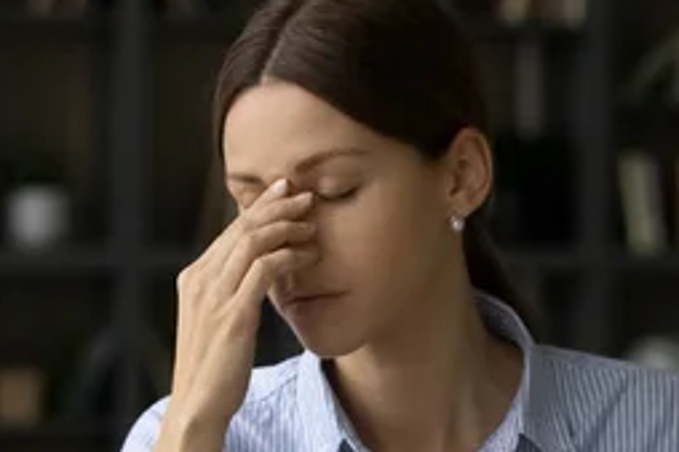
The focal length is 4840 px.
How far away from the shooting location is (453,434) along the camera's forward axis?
4.06 meters

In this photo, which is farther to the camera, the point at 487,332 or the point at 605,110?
the point at 605,110

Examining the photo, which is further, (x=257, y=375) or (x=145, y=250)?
(x=145, y=250)

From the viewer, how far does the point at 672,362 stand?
10282 mm

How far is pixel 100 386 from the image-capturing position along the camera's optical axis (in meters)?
11.1

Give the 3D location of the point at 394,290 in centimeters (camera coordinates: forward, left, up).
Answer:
(389, -4, -5)

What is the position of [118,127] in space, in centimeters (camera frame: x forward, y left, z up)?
(1109, 50, 23)

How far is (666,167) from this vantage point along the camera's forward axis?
1171 centimetres

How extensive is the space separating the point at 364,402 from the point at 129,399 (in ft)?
23.1

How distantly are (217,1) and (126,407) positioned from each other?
96 cm

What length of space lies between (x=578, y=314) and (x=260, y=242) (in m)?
7.67

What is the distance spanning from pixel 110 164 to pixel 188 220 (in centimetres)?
24

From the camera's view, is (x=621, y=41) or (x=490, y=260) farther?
(x=621, y=41)

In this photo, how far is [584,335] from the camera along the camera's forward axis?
448 inches

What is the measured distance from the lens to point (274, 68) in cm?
387

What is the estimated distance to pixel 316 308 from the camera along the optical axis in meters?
3.88

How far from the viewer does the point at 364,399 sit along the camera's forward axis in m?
4.05

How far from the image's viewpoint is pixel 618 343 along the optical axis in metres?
11.5

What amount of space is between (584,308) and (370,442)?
730cm

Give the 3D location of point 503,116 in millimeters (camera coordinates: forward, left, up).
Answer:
(11675, -396, 264)

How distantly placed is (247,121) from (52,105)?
7.49 m
